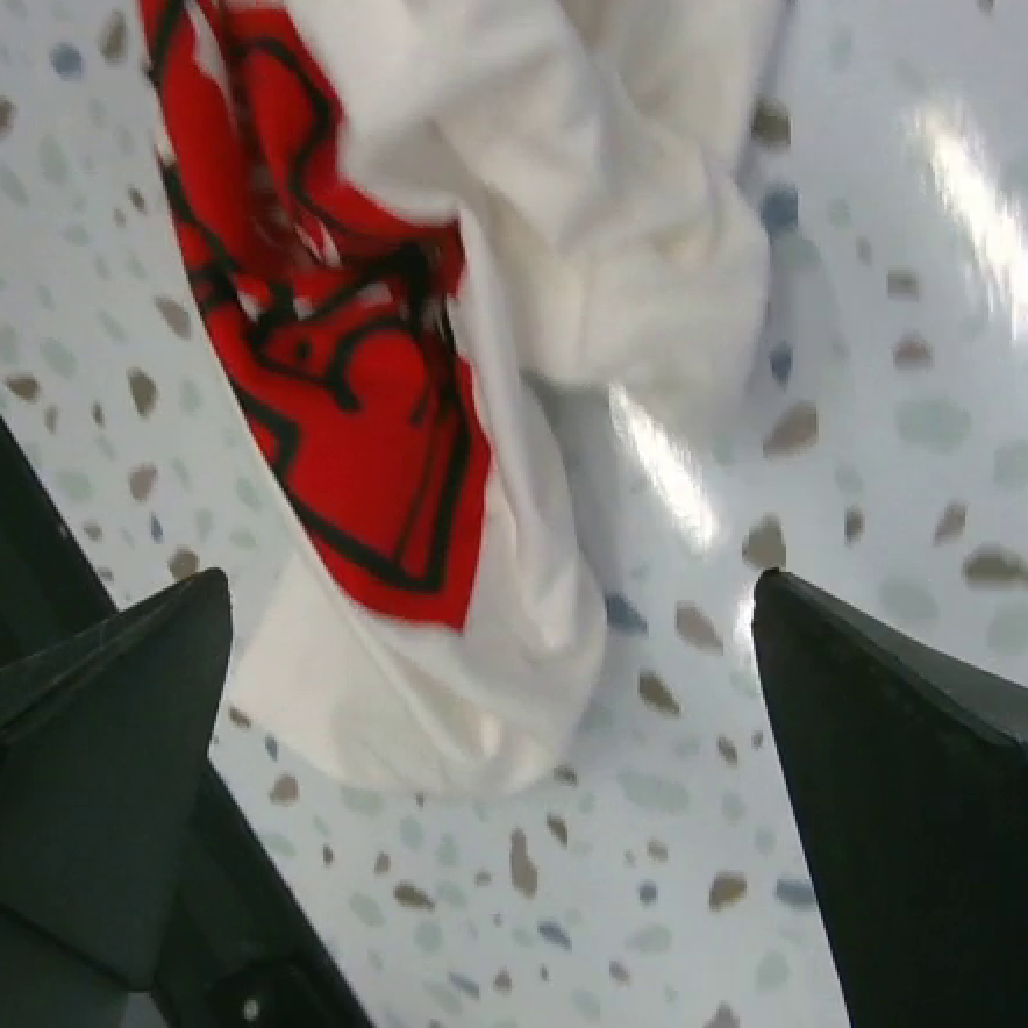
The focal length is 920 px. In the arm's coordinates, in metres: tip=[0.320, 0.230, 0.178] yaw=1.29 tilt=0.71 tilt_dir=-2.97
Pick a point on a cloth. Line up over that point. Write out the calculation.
Cloth: at (457, 131)
Where the gripper would land: (670, 421)
Error right in the image: about -0.049 m
Error up in the image: about 0.085 m
Image right, in the arm's axes = (cos(yaw), sin(yaw)) = (cos(1.29), sin(1.29)) = (0.277, 0.961)
Image up, in the arm's axes = (-sin(yaw), cos(yaw)) = (-0.961, 0.277)
Move = error right * image right + error up * image up = -0.049 * (0.277, 0.961) + 0.085 * (-0.961, 0.277) = (-0.095, -0.024) m
New position = tip + move = (0.320, 0.230) + (-0.095, -0.024) = (0.225, 0.206) m
Length of the move = sqrt((-0.095)^2 + (-0.024)^2) = 0.098 m
Lined up already (within 0.02 m)? 0.098 >= 0.02, so no
